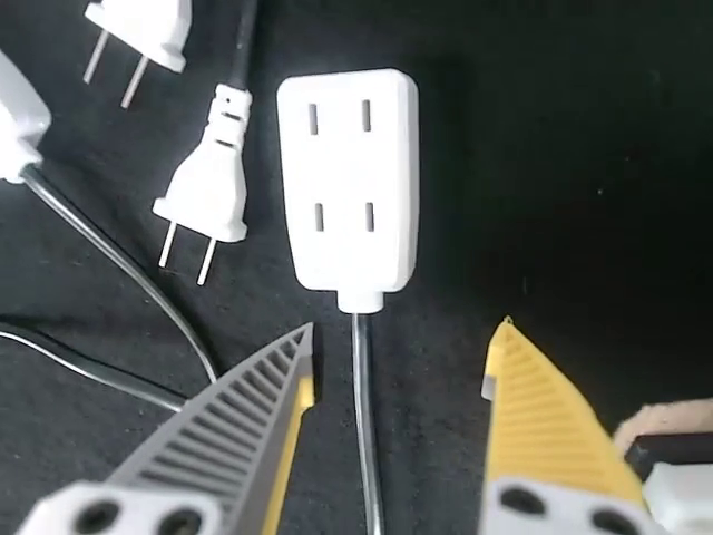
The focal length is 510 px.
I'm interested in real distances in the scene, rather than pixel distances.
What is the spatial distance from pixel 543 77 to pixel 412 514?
0.131 metres

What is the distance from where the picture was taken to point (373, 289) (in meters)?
0.130

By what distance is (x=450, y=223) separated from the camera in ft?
0.439

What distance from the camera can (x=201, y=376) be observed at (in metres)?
0.166

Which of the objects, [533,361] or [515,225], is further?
[515,225]

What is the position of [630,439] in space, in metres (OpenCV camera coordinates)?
(0.077, 0.048, 0.136)

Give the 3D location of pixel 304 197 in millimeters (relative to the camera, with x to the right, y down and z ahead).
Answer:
(-10, -15, 126)

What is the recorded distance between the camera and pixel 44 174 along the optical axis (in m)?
0.164

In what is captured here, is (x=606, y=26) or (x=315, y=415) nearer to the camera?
(x=606, y=26)

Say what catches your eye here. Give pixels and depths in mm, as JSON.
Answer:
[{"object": "loose two-prong plug", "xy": [206, 195], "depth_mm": 144}]

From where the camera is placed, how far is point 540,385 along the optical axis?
0.103 meters

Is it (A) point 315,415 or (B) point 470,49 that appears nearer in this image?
(B) point 470,49

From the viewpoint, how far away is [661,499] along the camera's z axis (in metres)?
0.127

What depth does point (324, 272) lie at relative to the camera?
0.129 metres

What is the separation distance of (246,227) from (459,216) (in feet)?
0.200

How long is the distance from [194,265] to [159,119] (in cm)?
4.4

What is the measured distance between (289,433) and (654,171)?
0.335ft

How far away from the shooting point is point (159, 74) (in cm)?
14.6
